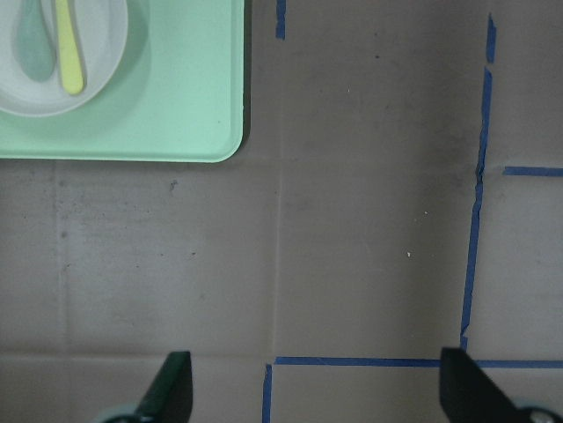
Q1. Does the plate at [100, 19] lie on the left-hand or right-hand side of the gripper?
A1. Left

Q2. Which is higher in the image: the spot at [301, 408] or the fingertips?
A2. The fingertips

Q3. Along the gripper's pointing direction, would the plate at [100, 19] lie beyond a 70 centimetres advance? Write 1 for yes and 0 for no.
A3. 0

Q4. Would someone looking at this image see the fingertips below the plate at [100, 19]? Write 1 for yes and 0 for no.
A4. 1

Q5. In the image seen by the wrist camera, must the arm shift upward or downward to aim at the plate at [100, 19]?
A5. Up

